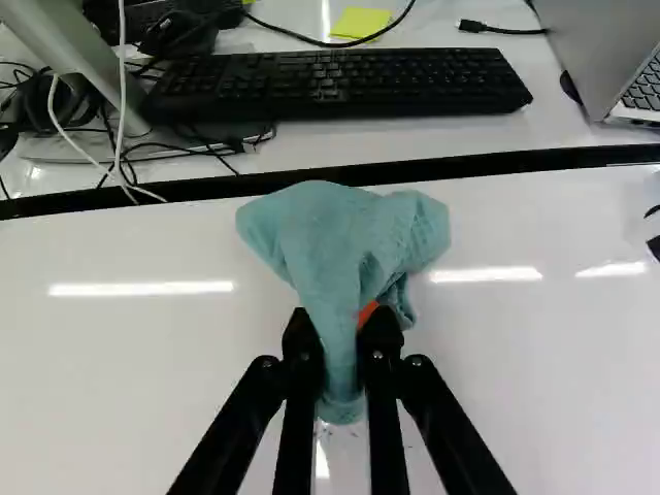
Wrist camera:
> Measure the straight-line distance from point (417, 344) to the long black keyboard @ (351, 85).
roughly 28.2 centimeters
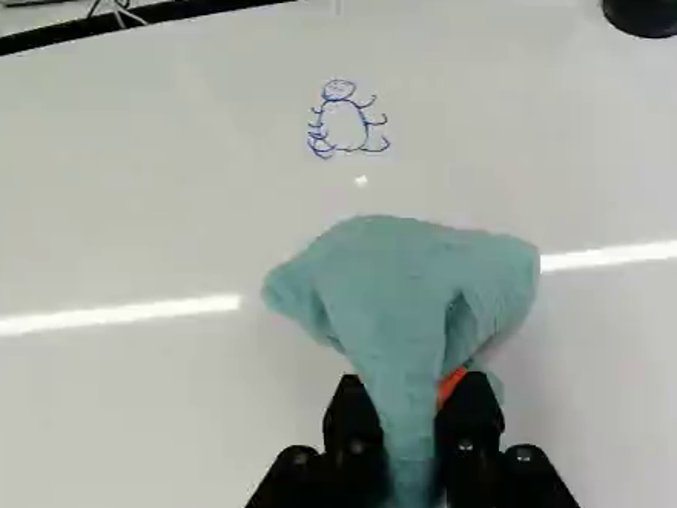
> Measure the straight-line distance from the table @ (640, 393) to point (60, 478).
roughly 38.7 centimeters
